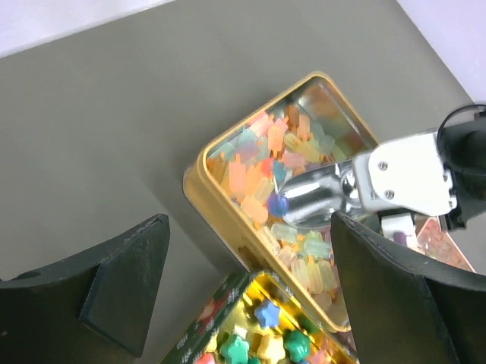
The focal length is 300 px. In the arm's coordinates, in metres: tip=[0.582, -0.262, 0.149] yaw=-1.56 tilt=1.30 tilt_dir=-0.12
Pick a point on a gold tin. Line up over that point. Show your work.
Gold tin: pixel (316, 95)
Going straight down, the gripper lands at: (192, 256)
Offset right in the image ≈ 0.119 m
Offset up in the image ≈ 0.181 m
Image right, in the arm's axes = (cos(yaw), sin(yaw)) = (cos(-1.56), sin(-1.56)) = (0.011, -1.000)
Image up, in the arm's axes = (-sin(yaw), cos(yaw)) = (1.000, 0.011)
Move = offset right × image right + offset up × image up = 0.119 × (0.011, -1.000) + 0.181 × (1.000, 0.011) = (0.182, -0.117) m
Goal = tip + move = (0.582, -0.262) + (0.182, -0.117) = (0.764, -0.379) m
Length of the move = √(0.182² + (-0.117)²) = 0.216 m
Lined up before the move (within 0.02 m)? 0.216 ≥ 0.02, so no
